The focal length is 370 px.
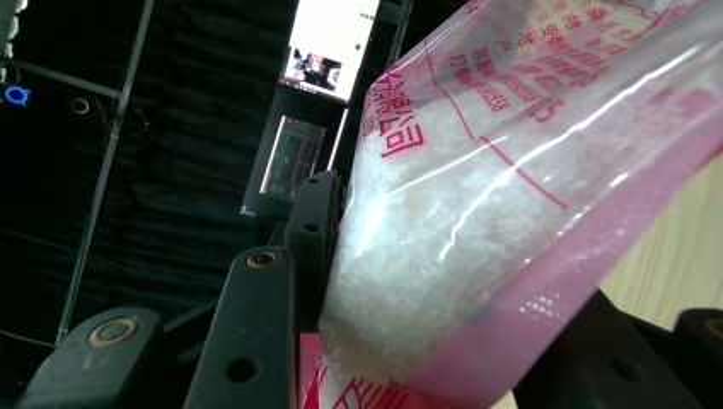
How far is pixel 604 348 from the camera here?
0.06 meters

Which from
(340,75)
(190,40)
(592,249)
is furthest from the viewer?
(190,40)

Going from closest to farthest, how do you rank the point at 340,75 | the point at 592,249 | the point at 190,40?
1. the point at 592,249
2. the point at 340,75
3. the point at 190,40

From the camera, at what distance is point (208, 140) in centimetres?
194.5

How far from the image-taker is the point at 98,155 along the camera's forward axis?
196.6cm

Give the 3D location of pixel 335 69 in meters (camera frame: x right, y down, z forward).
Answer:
(-0.117, -0.606, 1.649)

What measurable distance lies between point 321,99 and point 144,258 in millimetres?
1314

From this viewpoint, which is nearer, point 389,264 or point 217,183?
point 389,264

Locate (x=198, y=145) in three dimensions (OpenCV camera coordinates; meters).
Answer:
(-0.858, -0.313, 1.948)

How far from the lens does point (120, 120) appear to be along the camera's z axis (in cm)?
193.0

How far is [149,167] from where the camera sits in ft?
6.46

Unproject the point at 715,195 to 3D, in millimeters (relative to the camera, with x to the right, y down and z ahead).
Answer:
(189, -5, 197)

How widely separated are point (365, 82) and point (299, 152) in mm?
445

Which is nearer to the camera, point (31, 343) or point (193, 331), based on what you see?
point (193, 331)

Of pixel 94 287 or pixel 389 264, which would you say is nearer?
pixel 389 264

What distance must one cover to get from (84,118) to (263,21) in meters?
1.08

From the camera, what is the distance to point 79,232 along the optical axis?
6.623ft

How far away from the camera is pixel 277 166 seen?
65.83 inches

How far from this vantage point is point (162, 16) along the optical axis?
187.7 centimetres

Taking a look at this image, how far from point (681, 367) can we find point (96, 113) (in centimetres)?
242.1

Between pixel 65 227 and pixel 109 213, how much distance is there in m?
0.27

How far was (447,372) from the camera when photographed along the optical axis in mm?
61

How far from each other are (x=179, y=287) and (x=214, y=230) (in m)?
0.37
